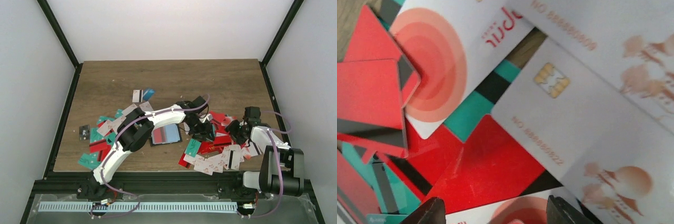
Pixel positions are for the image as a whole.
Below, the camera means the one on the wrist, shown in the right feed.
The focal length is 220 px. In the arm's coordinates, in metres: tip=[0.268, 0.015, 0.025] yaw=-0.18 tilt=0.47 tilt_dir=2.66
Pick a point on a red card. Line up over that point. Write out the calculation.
Red card: at (493, 165)
Spot straight below the gripper: (505, 198)
Offset right in the image ≈ -0.006 m
Offset up in the image ≈ 0.016 m
Image right, in the arm's axes = (cos(yaw), sin(yaw)) = (cos(-0.18), sin(-0.18)) = (0.984, -0.179)
Image up, in the arm's axes = (-sin(yaw), cos(yaw)) = (0.179, 0.984)
Move = offset right * image right + offset up * image up = -0.006 * (0.984, -0.179) + 0.016 * (0.179, 0.984) = (-0.003, 0.017) m
Target = tip + move = (0.268, 0.015) + (-0.003, 0.017) = (0.265, 0.032) m
Length of the move = sqrt((-0.003)^2 + 0.017^2) = 0.017 m
Already lined up (within 0.02 m)? 0.017 < 0.02, so yes
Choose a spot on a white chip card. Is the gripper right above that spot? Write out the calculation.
White chip card: at (578, 125)
Spot straight below the gripper: (505, 198)
Offset right in the image ≈ 0.028 m
Offset up in the image ≈ 0.040 m
Image right, in the arm's axes = (cos(yaw), sin(yaw)) = (cos(-0.18), sin(-0.18)) = (0.984, -0.179)
Image up, in the arm's axes = (-sin(yaw), cos(yaw)) = (0.179, 0.984)
Move = offset right * image right + offset up * image up = 0.028 * (0.984, -0.179) + 0.040 * (0.179, 0.984) = (0.035, 0.034) m
Target = tip + move = (0.268, 0.015) + (0.035, 0.034) = (0.303, 0.049) m
Length of the move = sqrt(0.035^2 + 0.034^2) = 0.049 m
Lined up (within 0.02 m)? 0.049 >= 0.02, so no
